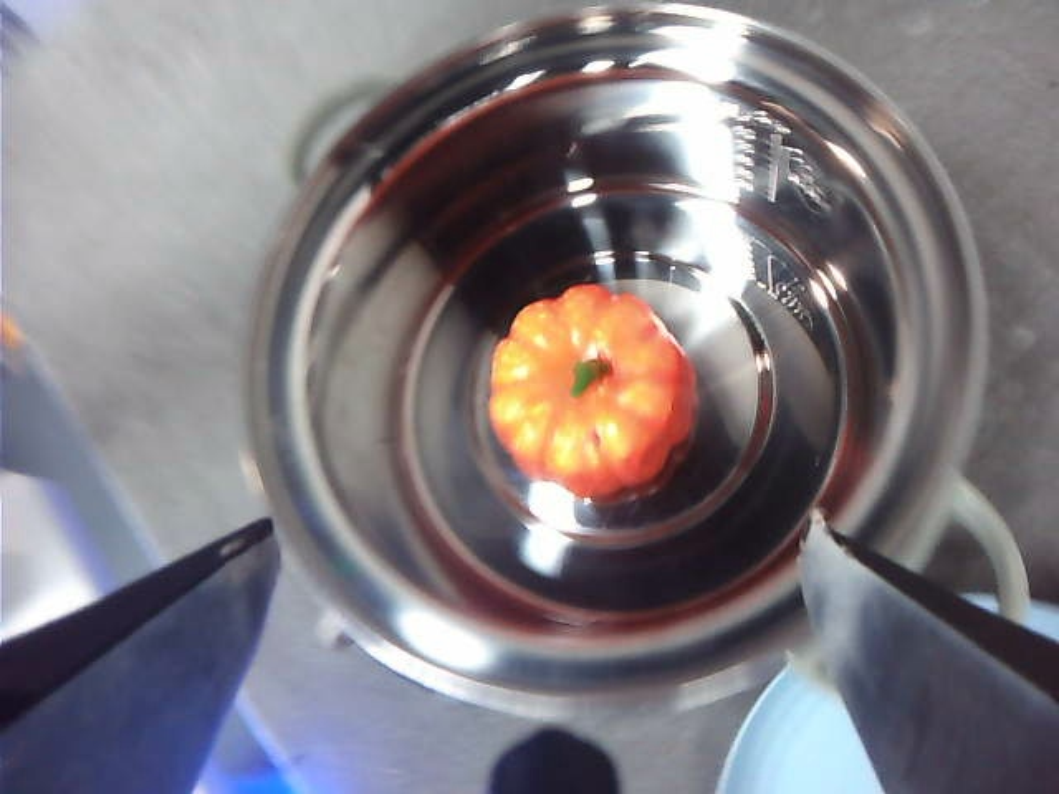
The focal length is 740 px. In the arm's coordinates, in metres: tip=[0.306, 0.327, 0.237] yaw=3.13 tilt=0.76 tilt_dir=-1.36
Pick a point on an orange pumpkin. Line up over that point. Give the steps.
Orange pumpkin: pixel (593, 397)
Going straight down, the gripper lands at: (638, 624)
Gap right in the picture ≈ -0.005 m
Gap up in the picture ≈ 0.068 m
Picture right, in the arm's axes = (cos(yaw), sin(yaw)) = (cos(3.13), sin(3.13)) = (-1.000, 0.012)
Picture up, in the arm's axes = (-sin(yaw), cos(yaw)) = (-0.012, -1.000)
Move = gap right × picture right + gap up × picture up = -0.005 × (-1.000, 0.012) + 0.068 × (-0.012, -1.000) = (0.004, -0.068) m
Goal = tip + move = (0.306, 0.327) + (0.004, -0.068) = (0.310, 0.259) m
Distance to move = √(0.004² + (-0.068)²) = 0.068 m
Lined up already (within 0.02 m)? 0.068 ≥ 0.02, so no
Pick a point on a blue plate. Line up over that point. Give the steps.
Blue plate: pixel (796, 745)
Going straight down, the gripper lands at: (638, 624)
Gap right in the picture ≈ 0.063 m
Gap up in the picture ≈ -0.047 m
Picture right, in the arm's axes = (cos(yaw), sin(yaw)) = (cos(3.13), sin(3.13)) = (-1.000, 0.012)
Picture up, in the arm's axes = (-sin(yaw), cos(yaw)) = (-0.012, -1.000)
Move = gap right × picture right + gap up × picture up = 0.063 × (-1.000, 0.012) + (-0.047) × (-0.012, -1.000) = (-0.062, 0.048) m
Goal = tip + move = (0.306, 0.327) + (-0.062, 0.048) = (0.244, 0.375) m
Distance to move = √((-0.062)² + 0.048²) = 0.078 m
Lined up already (within 0.02 m)? 0.078 ≥ 0.02, so no
